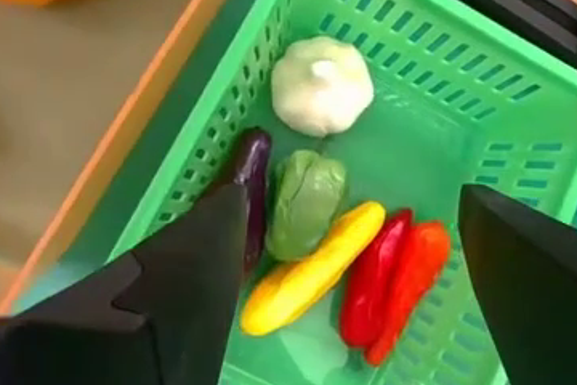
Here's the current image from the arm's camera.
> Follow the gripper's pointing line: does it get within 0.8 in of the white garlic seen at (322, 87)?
Yes.
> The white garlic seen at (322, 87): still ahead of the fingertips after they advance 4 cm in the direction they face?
Yes.
